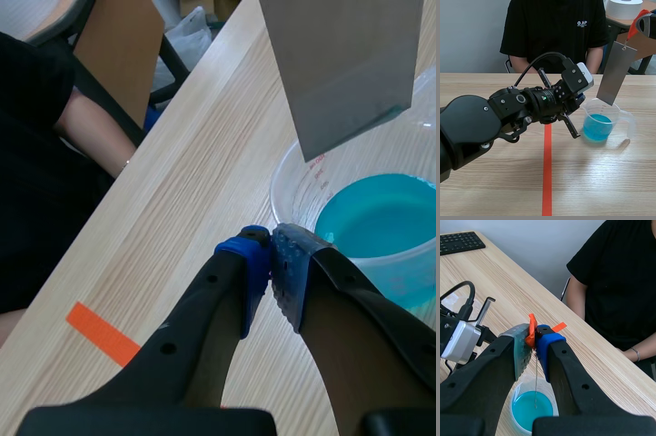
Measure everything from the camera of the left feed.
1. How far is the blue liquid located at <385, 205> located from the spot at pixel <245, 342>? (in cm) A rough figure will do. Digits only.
13
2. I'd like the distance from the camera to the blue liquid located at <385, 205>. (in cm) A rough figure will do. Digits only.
22
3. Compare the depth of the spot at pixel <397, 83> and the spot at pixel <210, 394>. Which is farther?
spot at pixel <397, 83>
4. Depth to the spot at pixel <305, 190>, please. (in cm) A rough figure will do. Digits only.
20
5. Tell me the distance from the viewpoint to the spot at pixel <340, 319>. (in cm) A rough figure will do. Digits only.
8
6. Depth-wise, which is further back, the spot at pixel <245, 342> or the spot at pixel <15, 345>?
spot at pixel <15, 345>
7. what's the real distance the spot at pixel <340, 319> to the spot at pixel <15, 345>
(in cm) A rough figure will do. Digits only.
36
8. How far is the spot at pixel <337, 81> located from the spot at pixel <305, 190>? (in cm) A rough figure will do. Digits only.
10
